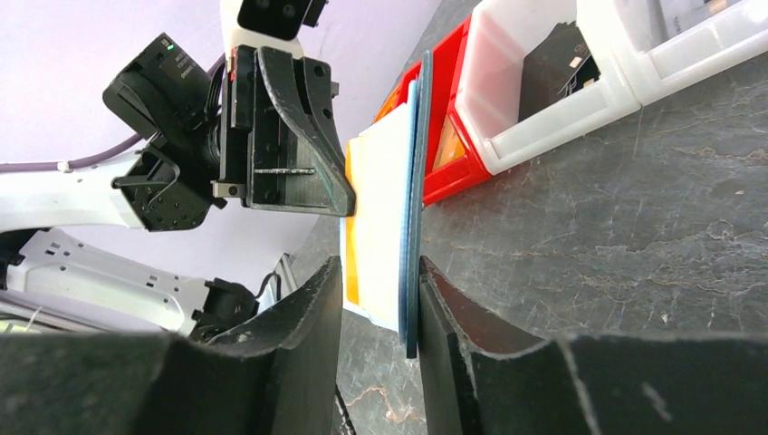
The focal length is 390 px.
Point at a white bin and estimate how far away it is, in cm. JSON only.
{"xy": [510, 26], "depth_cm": 38.9}
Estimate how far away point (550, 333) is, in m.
0.25
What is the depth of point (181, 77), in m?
0.28
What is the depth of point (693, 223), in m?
0.21
